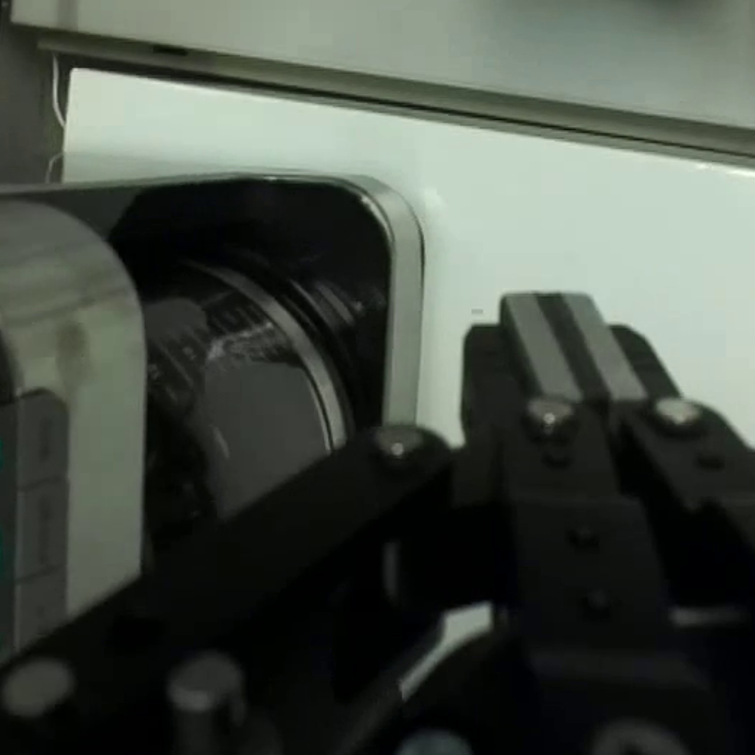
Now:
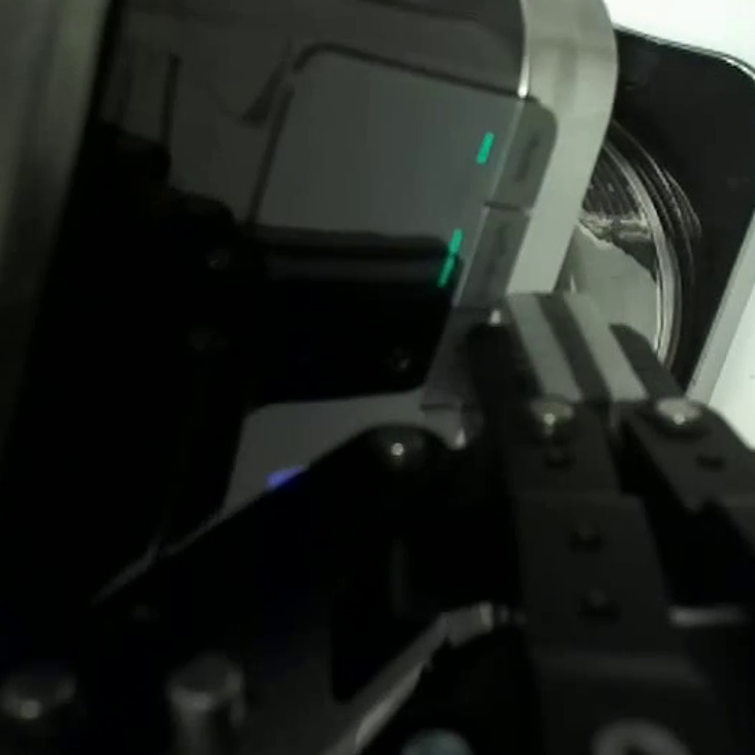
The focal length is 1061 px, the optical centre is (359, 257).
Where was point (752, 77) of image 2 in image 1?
[356, 193]
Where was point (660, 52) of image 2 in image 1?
[275, 189]
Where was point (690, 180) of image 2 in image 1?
[330, 289]
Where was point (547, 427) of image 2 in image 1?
on the gripper
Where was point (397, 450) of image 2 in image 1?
on the gripper
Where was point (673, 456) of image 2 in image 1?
on the gripper
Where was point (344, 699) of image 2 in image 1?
on the gripper
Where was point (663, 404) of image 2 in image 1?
on the gripper
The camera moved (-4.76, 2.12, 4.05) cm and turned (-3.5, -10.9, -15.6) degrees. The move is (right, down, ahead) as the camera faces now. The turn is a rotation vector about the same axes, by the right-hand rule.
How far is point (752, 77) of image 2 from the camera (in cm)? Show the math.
In image 1: (356, 193)
Lens distortion: small
With the camera's turn undone = (356, 193) rotated by (3.5, 10.9, 15.6) degrees = (585, 156)
Parallax in x = 585 − 752 = -167 px
Pixels from centre = 585 − 359 = 226 px
Depth = (focal length × move right − pixels from centre × move ahead) / parallax = (1061 × (-4.76) − 226 × 4.05) / (-167) = (-5050.36 − 915.3) / (-167) = -5965.66 / (-167) = 35.7 cm
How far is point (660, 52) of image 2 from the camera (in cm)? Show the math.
In image 1: (275, 189)
Lens distortion: small
With the camera's turn undone = (275, 189) rotated by (3.5, 10.9, 15.6) degrees = (506, 131)
Parallax in x = 506 − 660 = -154 px
Pixels from centre = 506 − 359 = 147 px
Depth = (focal length × move right − pixels from centre × move ahead) / parallax = (1061 × (-4.76) − 147 × 4.05) / (-154) = (-5050.36 − 595.35) / (-154) = -5645.71 / (-154) = 36.7 cm
